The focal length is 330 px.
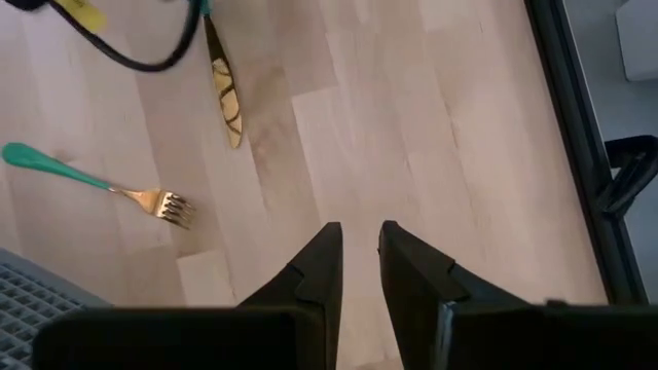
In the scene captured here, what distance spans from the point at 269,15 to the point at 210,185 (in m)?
0.172

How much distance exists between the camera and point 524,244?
0.308 m

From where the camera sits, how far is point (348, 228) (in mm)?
310

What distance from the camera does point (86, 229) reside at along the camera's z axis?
0.312 meters

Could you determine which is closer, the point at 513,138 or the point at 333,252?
the point at 333,252

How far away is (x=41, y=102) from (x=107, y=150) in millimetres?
80

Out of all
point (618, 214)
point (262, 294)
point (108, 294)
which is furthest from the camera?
point (108, 294)

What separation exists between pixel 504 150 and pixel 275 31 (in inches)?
9.63

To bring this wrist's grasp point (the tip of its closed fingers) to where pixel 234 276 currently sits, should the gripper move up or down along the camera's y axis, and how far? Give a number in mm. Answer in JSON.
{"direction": "down", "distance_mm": 67}

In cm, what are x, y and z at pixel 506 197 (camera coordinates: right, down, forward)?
(16.6, 1.2, 31.0)

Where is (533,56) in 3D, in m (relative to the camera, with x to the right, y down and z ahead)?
(0.195, -0.122, 0.316)

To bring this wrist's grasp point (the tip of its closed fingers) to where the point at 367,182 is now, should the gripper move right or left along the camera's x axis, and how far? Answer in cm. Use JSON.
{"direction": "right", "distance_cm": 2.6}

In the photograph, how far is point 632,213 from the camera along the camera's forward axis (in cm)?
29.7

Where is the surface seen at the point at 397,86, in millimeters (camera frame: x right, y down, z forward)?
(65, -92, 316)

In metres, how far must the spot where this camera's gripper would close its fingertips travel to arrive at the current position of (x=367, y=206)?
0.204

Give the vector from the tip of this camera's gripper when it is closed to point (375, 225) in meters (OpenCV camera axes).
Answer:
(0.033, 0.019, 0.201)

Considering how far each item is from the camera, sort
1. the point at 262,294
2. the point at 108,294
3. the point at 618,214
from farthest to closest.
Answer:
the point at 108,294 > the point at 618,214 > the point at 262,294

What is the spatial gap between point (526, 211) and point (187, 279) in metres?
0.321

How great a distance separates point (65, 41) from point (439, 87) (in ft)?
1.189

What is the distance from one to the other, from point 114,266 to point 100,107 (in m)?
0.152

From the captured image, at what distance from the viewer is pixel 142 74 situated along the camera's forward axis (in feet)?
1.046

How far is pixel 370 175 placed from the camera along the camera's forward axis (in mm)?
312

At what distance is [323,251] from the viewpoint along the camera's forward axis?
82 millimetres

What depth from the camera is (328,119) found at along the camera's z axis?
1.034ft

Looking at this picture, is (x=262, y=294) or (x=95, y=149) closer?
(x=262, y=294)

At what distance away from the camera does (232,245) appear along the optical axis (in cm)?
31.1
